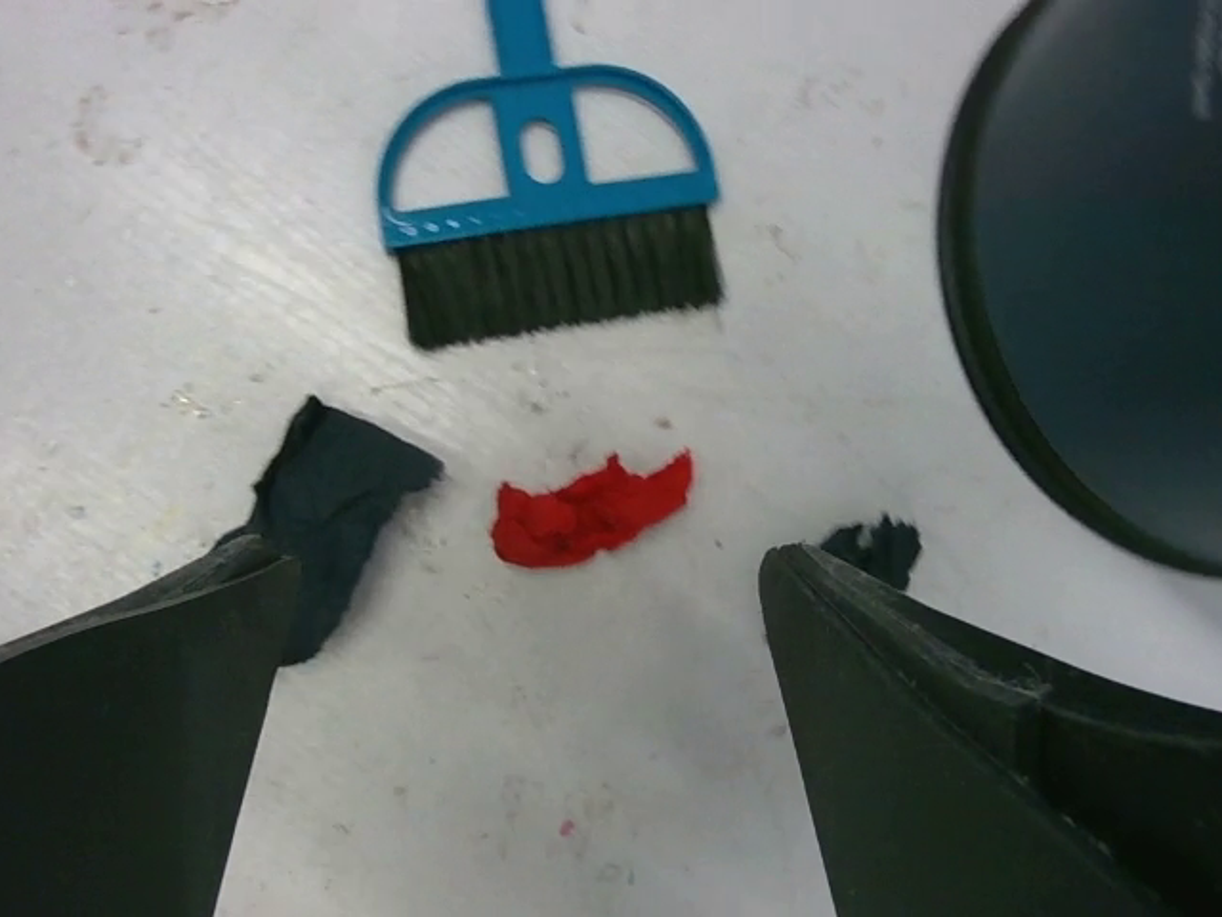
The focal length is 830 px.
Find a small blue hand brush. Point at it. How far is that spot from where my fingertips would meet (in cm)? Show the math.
Where the fingertips would meet: pixel (523, 559), depth ≈ 14.9 cm
Small blue hand brush: pixel (571, 253), depth ≈ 26.3 cm
Ahead = object depth - fingertip depth = 26.3 - 14.9 = 11.4 cm
Right of the fingertips ≈ 1.3 cm
Down from the fingertips ≈ -8.3 cm
Total distance = √(ahead² + right² + down²) = √(11.4² + 1.3² + (-8.3)²) = 14.2 cm
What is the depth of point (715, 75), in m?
0.27
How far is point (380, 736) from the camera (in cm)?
25.5
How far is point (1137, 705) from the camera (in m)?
0.07
